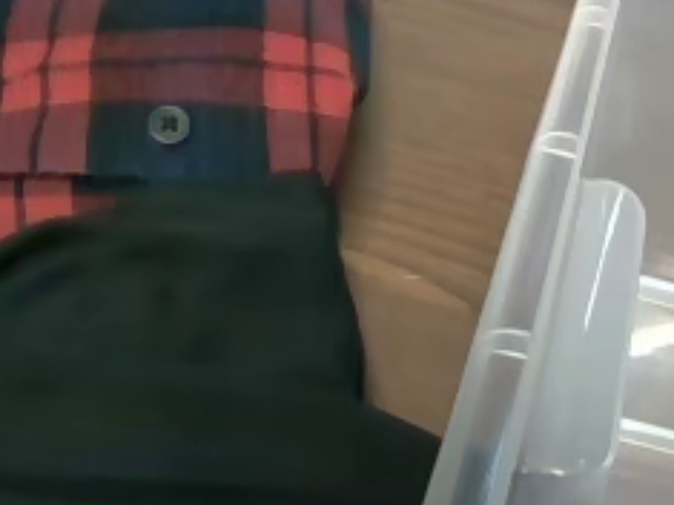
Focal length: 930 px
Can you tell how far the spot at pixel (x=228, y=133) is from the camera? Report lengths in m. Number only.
0.278
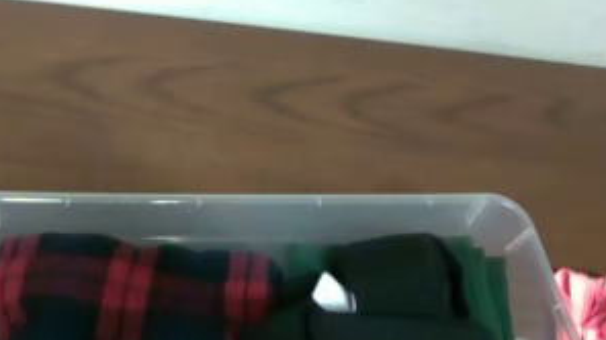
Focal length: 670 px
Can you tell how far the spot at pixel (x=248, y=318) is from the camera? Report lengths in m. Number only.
0.393
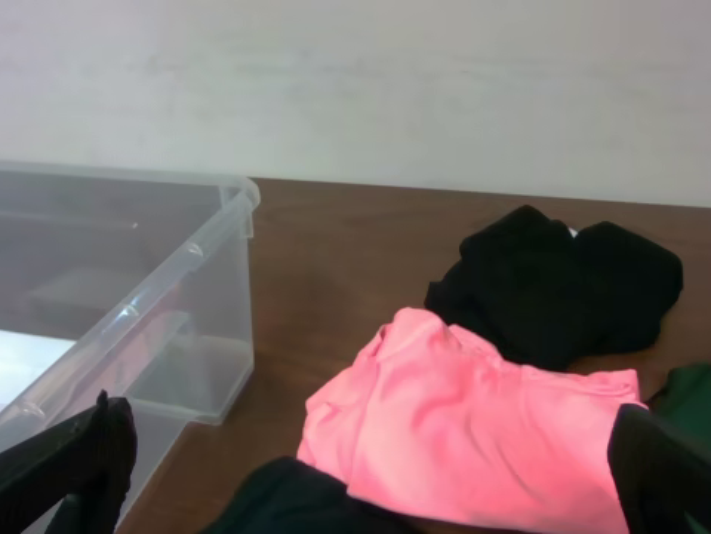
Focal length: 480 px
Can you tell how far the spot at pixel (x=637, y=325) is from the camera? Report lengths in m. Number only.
0.329
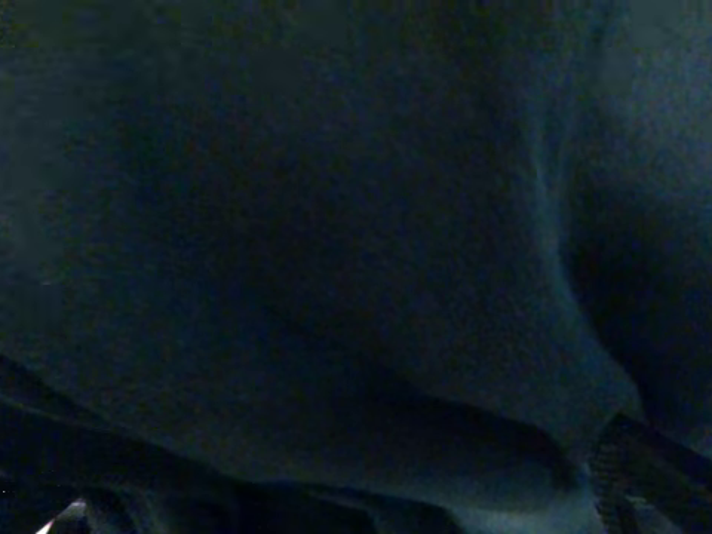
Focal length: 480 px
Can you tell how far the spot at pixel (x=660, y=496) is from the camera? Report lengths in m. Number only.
0.074
